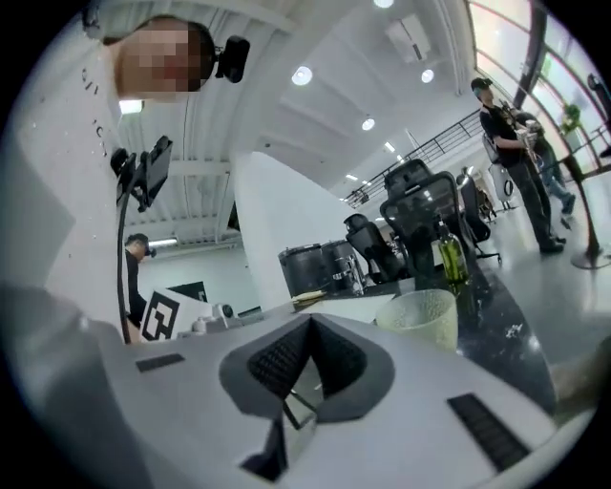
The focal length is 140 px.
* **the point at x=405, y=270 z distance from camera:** 1.254 m
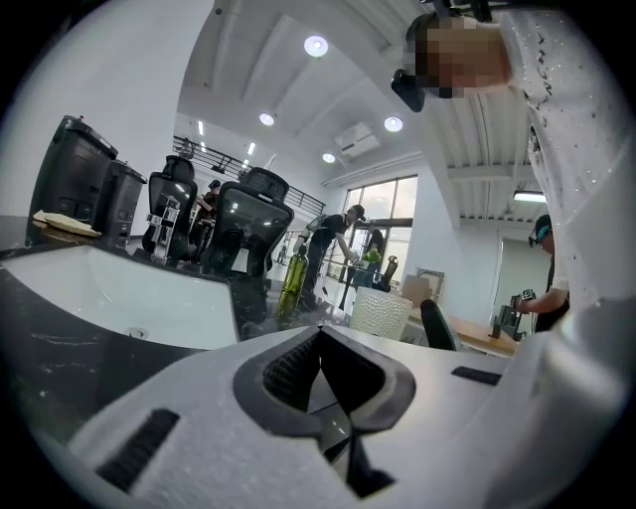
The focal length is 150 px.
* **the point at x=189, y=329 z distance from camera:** 0.158 m
